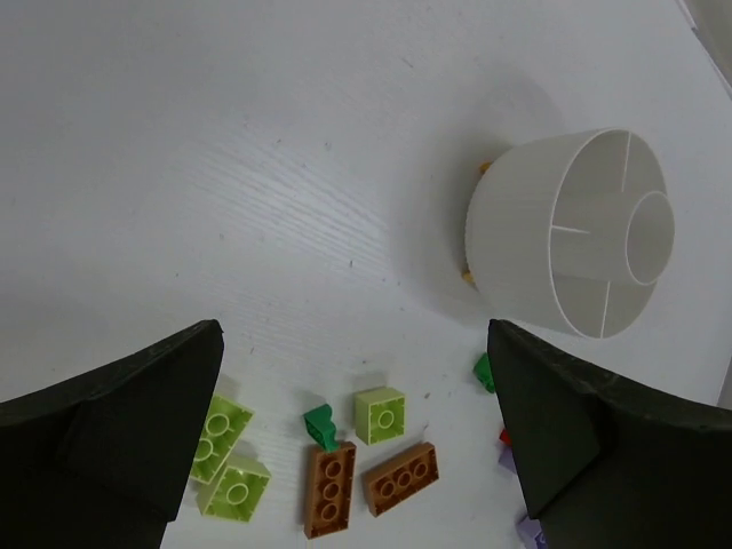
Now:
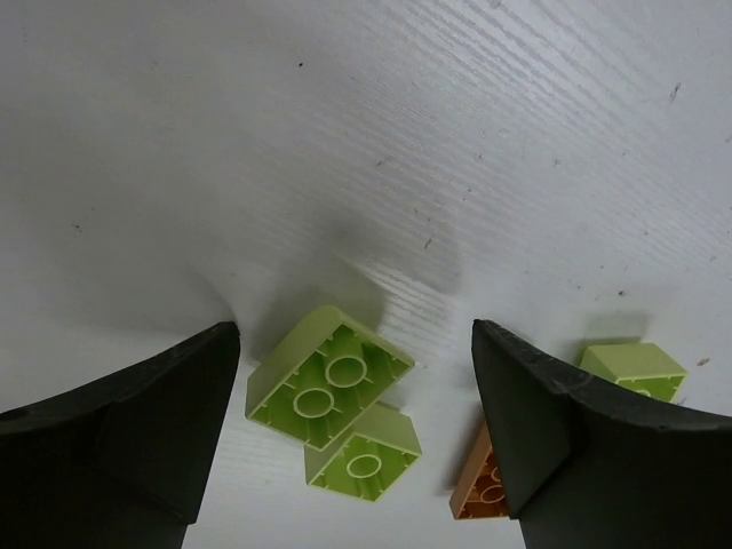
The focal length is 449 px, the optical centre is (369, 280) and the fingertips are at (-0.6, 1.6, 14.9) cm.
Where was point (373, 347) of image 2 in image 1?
[231, 406]
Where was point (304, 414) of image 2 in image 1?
[195, 457]
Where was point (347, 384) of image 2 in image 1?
[218, 433]
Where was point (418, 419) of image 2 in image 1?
[268, 464]
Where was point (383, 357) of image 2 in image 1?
[237, 413]
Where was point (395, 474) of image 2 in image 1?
[257, 496]
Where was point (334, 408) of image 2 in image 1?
[213, 453]
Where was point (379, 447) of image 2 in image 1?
[244, 476]
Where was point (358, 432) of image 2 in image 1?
[230, 465]
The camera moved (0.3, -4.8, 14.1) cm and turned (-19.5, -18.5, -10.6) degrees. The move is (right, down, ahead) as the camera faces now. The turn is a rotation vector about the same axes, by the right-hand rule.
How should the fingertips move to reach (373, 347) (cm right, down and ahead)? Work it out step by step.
Match in image 1: (231, 406)
Lens distortion: small
Without the rotation = (231, 406) rotated by (19.5, 18.5, 10.6) degrees = (377, 235)
Parallax in y = 235 − 347 = -112 px
Pixels from centre = 235 − 280 = -45 px
Depth = (focal length × move down − pixels from centre × move ahead) ÷ parallax = (449 × (-4.8) − (-45) × 14.1) ÷ (-112) = (-2155.2 − (-634.5)) ÷ (-112) = -1520.7 ÷ (-112) = 13.6 cm
Right of the camera = (x − centre x) × depth ÷ focal length = (373 − 369) × 13.6 ÷ 449 = 0.1 cm
Down from the camera = (y − centre y) × depth ÷ focal length = (347 − 280) × 13.6 ÷ 449 = 2.0 cm
From the fingertips = (right, down, depth) − fingertips = (0.1, 2.0, 13.6) − (-0.6, 1.6, 14.9) = (0.7, 0.4, -1.3) cm
Is that point where the fingertips would close? yes
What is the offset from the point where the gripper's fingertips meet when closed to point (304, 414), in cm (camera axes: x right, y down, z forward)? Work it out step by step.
Match in image 1: (195, 457)
Lens distortion: small
Without the rotation = (195, 457) rotated by (19.5, 18.5, 10.6) degrees = (342, 272)
Parallax in y = 272 − 414 = -142 px
Pixels from centre = 272 − 280 = -8 px
Depth = (focal length × move down − pixels from centre × move ahead) ÷ parallax = (449 × (-4.8) − (-8) × 14.1) ÷ (-142) = (-2155.2 − (-112.8)) ÷ (-142) = -2042.4 ÷ (-142) = 14.4 cm
Right of the camera = (x − centre x) × depth ÷ focal length = (304 − 369) × 14.4 ÷ 449 = -2.1 cm
Down from the camera = (y − centre y) × depth ÷ focal length = (414 − 280) × 14.4 ÷ 449 = 4.3 cm
From the fingertips = (right, down, depth) − fingertips = (-2.1, 4.3, 14.4) − (-0.6, 1.6, 14.9) = (-1.5, 2.7, -0.5) cm
Is that point where the fingertips would close? maybe
